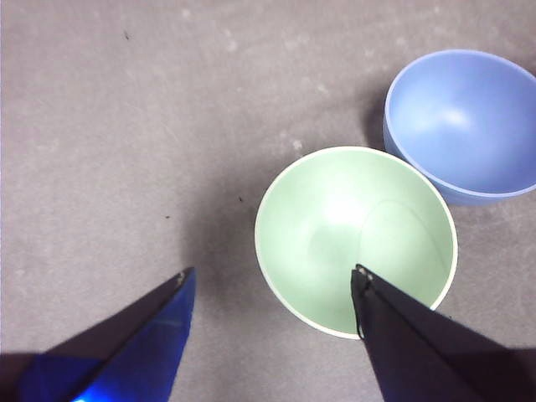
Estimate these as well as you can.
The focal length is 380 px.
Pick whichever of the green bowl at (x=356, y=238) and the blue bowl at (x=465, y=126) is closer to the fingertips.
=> The green bowl
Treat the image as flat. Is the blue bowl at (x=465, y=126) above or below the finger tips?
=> Above
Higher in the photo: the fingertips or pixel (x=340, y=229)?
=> Pixel (x=340, y=229)
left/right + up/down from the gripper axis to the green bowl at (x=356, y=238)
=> 7.6 cm to the right, then 8.6 cm down
